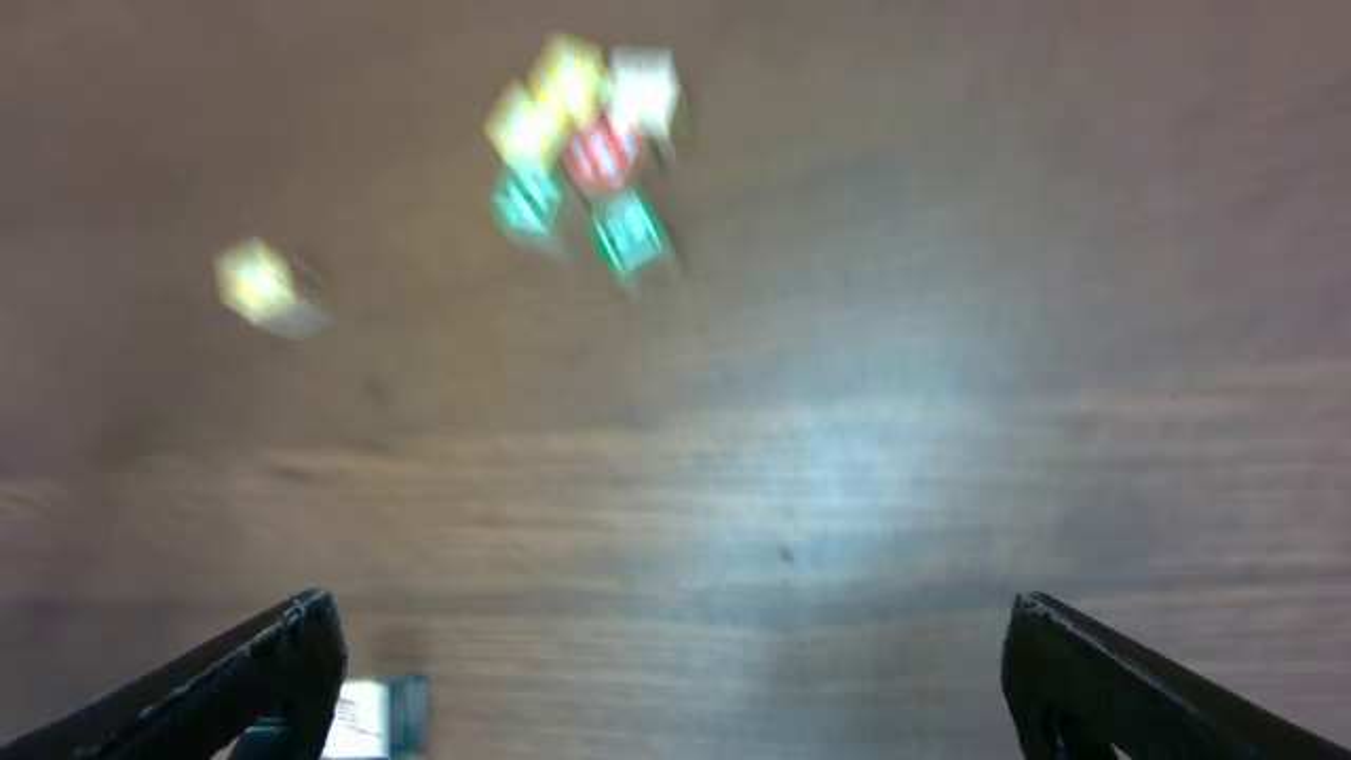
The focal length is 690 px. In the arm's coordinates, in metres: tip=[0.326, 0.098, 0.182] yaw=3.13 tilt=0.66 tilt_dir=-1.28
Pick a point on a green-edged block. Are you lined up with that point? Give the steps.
Green-edged block: at (625, 231)
Where the gripper would land if lowered straight down: (779, 552)
Error right in the picture ≈ -0.062 m
Error up in the picture ≈ 0.140 m
Picture right, in the arm's axes = (cos(yaw), sin(yaw)) = (cos(3.13), sin(3.13)) = (-1.000, 0.012)
Picture up, in the arm's axes = (-sin(yaw), cos(yaw)) = (-0.012, -1.000)
Move = error right · picture right + error up · picture up = -0.062 · (-1.000, 0.012) + 0.140 · (-0.012, -1.000) = (0.060, -0.141) m
Goal = tip + move = (0.326, 0.098) + (0.060, -0.141) = (0.386, -0.043) m
Length of the move = √(0.060² + (-0.141)²) = 0.153 m
Lined up (within 0.02 m)? 0.153 ≥ 0.02, so no
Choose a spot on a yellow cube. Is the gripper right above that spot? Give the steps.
Yellow cube: at (528, 127)
Where the gripper would land if lowered straight down: (779, 552)
Error right in the picture ≈ -0.113 m
Error up in the picture ≈ 0.201 m
Picture right, in the arm's axes = (cos(yaw), sin(yaw)) = (cos(3.13), sin(3.13)) = (-1.000, 0.012)
Picture up, in the arm's axes = (-sin(yaw), cos(yaw)) = (-0.012, -1.000)
Move = error right · picture right + error up · picture up = -0.113 · (-1.000, 0.012) + 0.201 · (-0.012, -1.000) = (0.111, -0.202) m
Goal = tip + move = (0.326, 0.098) + (0.111, -0.202) = (0.437, -0.104) m
Length of the move = √(0.111² + (-0.202)²) = 0.230 m
Lined up (within 0.02 m)? 0.230 ≥ 0.02, so no
